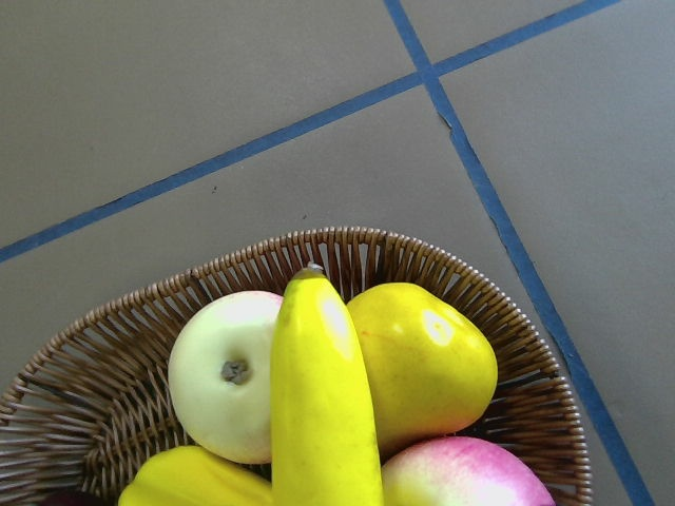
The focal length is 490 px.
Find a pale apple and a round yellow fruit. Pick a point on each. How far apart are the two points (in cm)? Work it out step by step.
Pale apple: at (218, 363), depth ~ 21.5 cm
Round yellow fruit: at (429, 361), depth ~ 20.2 cm
Gap in the image plane ~ 9.0 cm
Depth gap = 21.5 - 20.2 = 1.3 cm
Total distance = sqrt(gap in the image plane**2 + depth gap**2) = sqrt(9.0**2 + 1.3**2) = 9.1 cm
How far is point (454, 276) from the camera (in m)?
0.254
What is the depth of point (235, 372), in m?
0.212
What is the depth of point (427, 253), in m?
0.250
